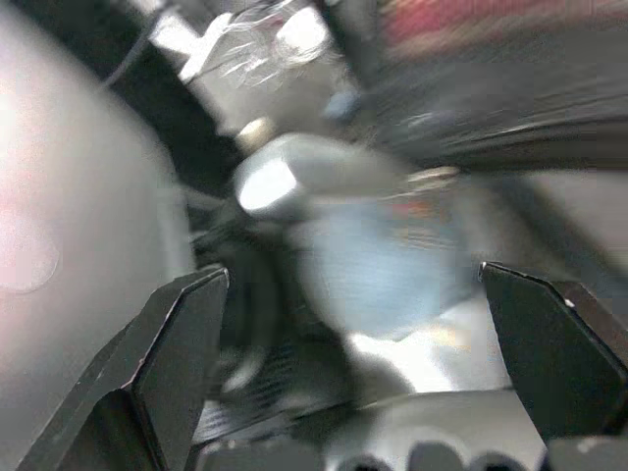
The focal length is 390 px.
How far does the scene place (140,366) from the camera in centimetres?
6.2

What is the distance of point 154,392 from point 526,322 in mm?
78

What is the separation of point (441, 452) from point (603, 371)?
3.4 cm

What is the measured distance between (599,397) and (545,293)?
0.071 ft

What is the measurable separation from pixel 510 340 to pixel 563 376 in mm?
17

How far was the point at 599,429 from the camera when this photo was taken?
0.069 meters

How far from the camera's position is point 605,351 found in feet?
0.224

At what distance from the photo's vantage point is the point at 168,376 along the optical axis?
69mm

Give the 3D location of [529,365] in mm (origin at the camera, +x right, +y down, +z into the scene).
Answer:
(47, 28, 81)

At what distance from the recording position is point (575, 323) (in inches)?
2.98

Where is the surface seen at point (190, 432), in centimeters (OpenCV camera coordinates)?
(-2.5, 4.1, 8.0)

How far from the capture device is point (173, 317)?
0.074 meters

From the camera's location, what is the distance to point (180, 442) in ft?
0.242

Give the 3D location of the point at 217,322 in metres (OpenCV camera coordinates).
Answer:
(-0.024, 0.023, 0.103)

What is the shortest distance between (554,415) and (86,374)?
88 mm

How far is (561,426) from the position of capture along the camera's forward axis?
0.244 feet

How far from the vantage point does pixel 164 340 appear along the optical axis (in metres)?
0.069
